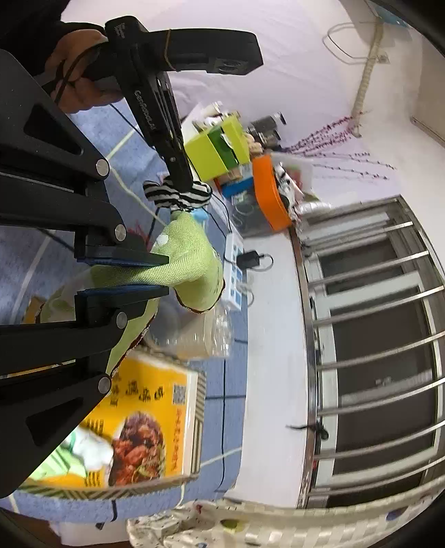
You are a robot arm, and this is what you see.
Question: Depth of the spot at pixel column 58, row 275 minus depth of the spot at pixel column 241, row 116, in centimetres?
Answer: -75.7 centimetres.

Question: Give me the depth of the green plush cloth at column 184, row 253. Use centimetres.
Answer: 12.4 centimetres.

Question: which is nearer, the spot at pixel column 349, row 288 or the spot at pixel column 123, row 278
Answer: The spot at pixel column 123, row 278.

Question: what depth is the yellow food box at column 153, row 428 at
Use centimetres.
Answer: 25.4 centimetres.

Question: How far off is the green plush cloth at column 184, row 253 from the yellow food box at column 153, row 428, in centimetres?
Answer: 29.8 centimetres.

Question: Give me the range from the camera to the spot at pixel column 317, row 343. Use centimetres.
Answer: 57.5 centimetres.

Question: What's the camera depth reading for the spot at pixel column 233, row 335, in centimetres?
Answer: 57.3 centimetres.

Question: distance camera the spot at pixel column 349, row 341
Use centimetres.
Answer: 55.1 centimetres.

